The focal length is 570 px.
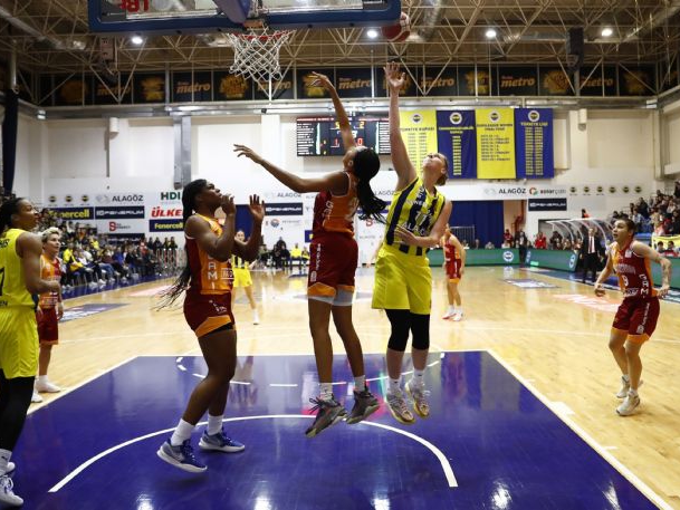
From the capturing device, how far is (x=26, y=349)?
351cm

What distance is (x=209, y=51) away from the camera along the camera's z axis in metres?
26.4

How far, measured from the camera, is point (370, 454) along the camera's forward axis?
4.05m

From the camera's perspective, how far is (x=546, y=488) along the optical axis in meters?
3.41

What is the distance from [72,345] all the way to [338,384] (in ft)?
15.7

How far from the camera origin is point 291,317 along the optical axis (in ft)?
36.9

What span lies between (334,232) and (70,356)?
212 inches

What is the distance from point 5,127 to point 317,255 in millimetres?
25133

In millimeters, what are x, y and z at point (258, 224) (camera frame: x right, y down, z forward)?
(-547, -202, 3844)

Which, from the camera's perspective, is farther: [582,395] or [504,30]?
[504,30]

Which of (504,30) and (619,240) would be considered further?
(504,30)

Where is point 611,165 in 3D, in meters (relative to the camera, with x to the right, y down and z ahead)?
(13.39, -4.41, 28.56)

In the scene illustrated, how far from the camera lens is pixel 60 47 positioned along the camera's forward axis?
23.0 m

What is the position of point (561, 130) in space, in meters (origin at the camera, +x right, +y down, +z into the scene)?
(10.78, -6.10, 28.19)

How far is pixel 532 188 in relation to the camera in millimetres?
27921

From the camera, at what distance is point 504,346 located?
796 centimetres

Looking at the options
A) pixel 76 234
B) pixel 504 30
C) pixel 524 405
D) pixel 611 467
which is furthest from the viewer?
pixel 504 30

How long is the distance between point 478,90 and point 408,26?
23.2 meters

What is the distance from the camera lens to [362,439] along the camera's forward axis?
4.38 meters

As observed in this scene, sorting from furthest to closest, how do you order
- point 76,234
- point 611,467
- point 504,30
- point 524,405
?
point 504,30 > point 76,234 > point 524,405 > point 611,467

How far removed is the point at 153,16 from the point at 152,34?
7.1 inches

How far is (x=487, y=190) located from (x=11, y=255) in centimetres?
2618

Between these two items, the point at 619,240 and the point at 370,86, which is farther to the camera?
the point at 370,86
